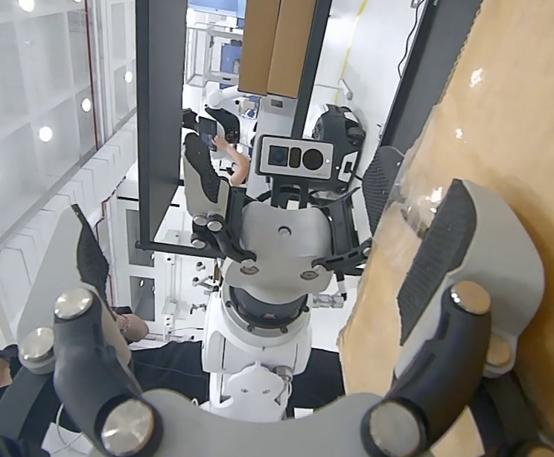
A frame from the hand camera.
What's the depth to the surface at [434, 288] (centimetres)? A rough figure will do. 8 cm
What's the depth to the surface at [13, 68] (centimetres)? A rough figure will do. 389 cm
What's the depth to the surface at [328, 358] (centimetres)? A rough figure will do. 102 cm
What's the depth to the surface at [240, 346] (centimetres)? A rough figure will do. 31 cm
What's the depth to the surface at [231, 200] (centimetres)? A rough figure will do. 22 cm
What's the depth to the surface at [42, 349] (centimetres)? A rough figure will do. 8 cm
